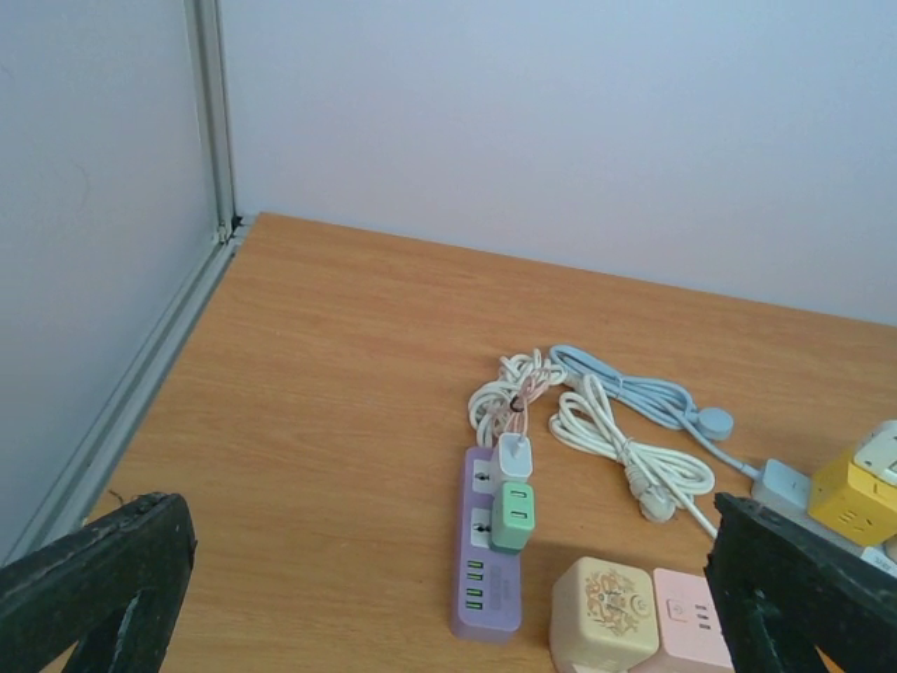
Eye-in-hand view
* **width (the white plug near (512, 456)):** 3.4 centimetres
* **distance from camera to the white plug near (512, 456):** 46.3 centimetres
